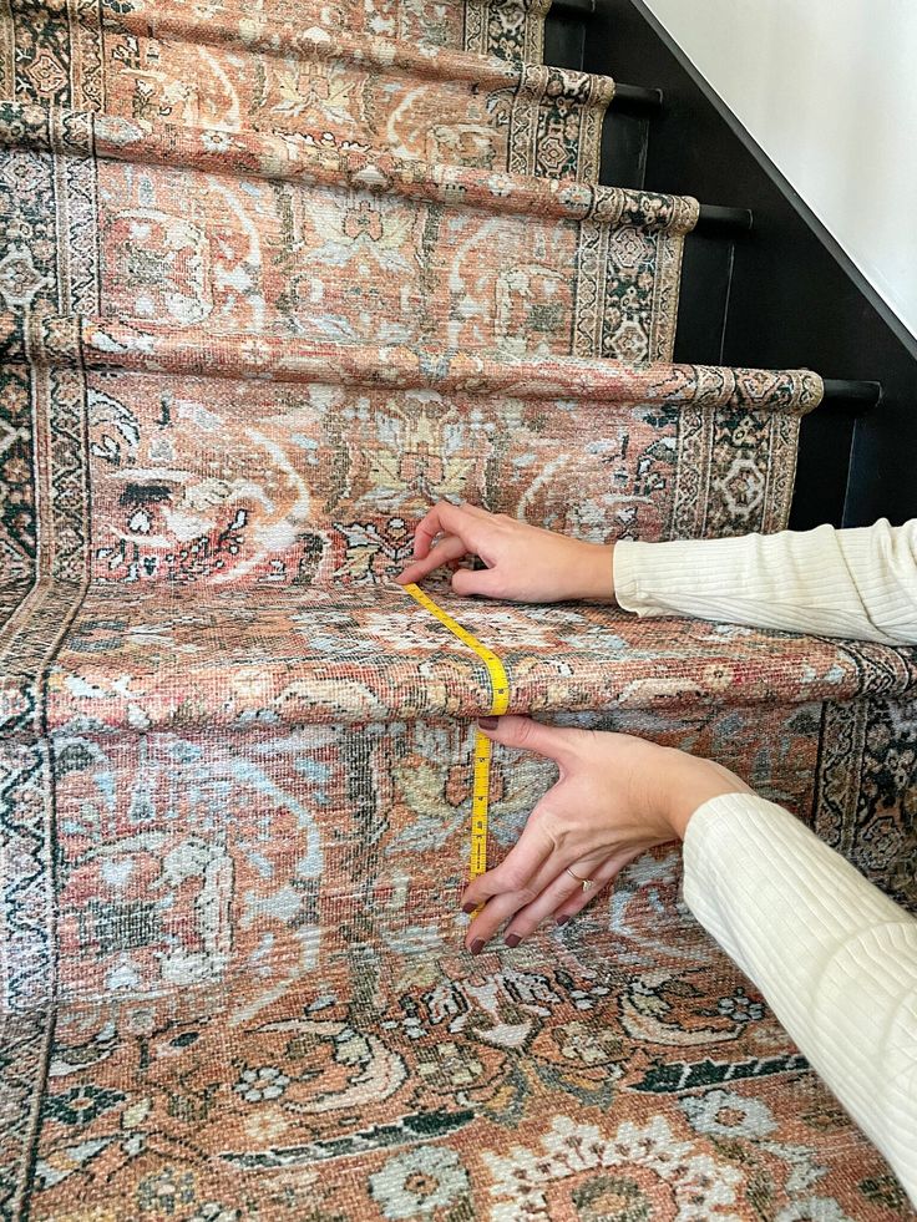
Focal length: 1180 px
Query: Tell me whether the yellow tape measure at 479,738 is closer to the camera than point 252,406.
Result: yes
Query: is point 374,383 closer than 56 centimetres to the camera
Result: no
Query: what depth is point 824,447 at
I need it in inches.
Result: approximately 42.1 inches
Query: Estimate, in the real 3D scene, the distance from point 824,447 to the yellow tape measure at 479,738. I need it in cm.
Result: approximately 48.1 centimetres
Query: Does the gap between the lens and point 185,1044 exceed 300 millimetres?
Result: yes
